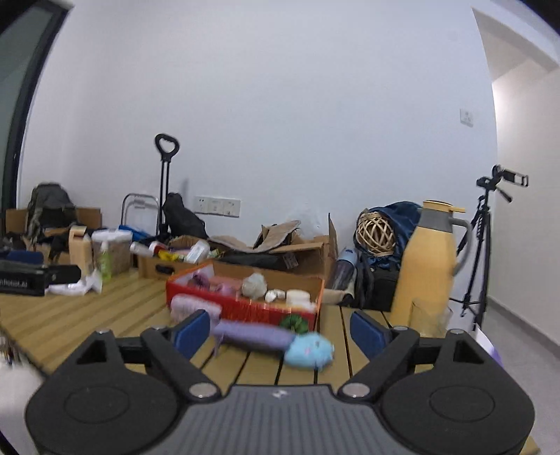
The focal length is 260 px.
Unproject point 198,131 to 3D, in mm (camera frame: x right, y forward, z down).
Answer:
(-437, 1221, -641)

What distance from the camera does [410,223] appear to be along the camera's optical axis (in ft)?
3.221

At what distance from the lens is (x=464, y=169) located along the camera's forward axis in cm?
105.4

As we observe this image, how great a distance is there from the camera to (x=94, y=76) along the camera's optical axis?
3.985ft

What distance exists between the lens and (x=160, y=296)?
605 mm

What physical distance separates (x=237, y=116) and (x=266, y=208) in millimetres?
505

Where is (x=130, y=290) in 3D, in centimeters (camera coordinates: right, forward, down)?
(-40.4, 60.5, 10.0)

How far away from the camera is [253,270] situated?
0.705m

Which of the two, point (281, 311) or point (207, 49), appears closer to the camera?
point (281, 311)

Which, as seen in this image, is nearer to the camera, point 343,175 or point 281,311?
point 281,311

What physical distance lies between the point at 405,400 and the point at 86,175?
6.425 feet

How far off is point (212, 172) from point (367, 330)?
1.288 metres

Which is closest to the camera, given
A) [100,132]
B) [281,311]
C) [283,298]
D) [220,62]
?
[281,311]

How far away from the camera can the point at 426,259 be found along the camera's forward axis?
495 mm

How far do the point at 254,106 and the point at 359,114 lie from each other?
1.722 ft

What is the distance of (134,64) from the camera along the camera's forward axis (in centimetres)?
117.1

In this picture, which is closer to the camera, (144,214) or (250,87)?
(250,87)

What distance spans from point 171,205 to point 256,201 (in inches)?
15.99

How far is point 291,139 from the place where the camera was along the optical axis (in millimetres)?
1169

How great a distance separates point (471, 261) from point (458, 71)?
109.0 cm

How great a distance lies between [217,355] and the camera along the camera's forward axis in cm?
40.5

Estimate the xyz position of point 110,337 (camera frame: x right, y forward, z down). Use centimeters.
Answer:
(-5.9, 7.3, 2.9)

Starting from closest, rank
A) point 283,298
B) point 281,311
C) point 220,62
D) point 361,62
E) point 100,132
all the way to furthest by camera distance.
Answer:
point 281,311 < point 283,298 < point 361,62 < point 220,62 < point 100,132
